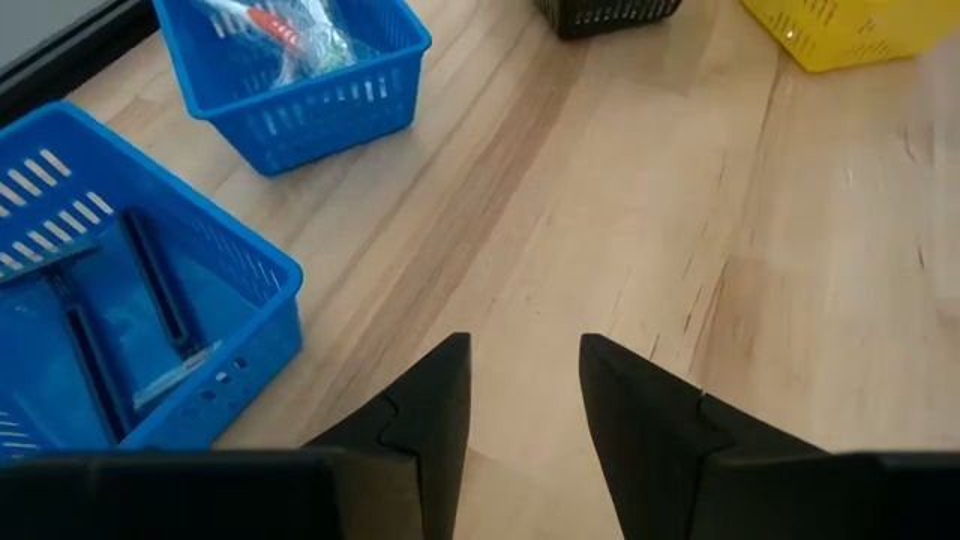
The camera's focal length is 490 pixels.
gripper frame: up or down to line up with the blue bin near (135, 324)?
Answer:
down
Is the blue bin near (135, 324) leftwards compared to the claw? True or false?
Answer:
true
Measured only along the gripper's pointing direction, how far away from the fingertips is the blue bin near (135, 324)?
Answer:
0.096 metres
